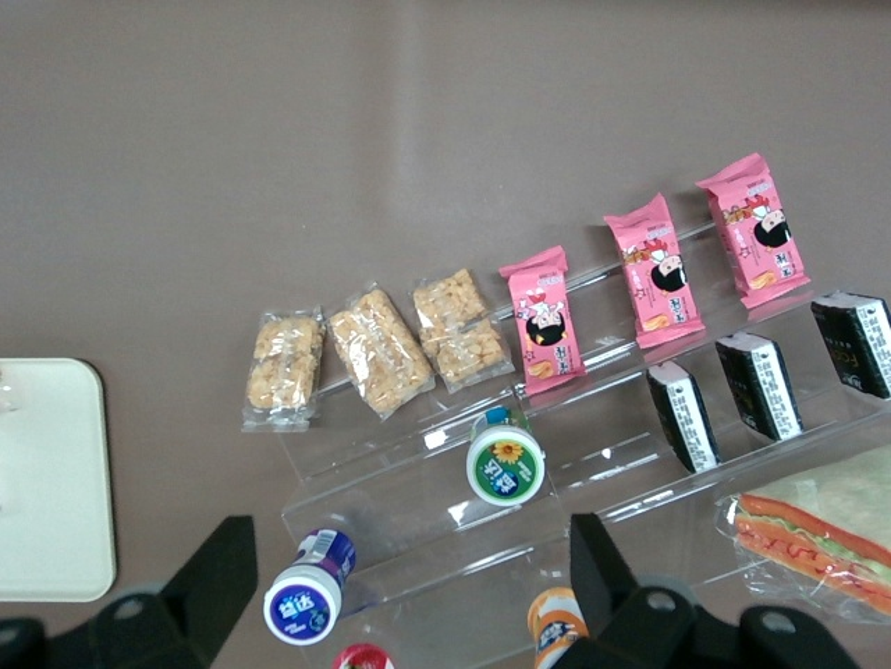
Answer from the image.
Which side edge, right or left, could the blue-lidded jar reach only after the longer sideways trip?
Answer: Right.
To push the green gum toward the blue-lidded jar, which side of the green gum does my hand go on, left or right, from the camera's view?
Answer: Right.
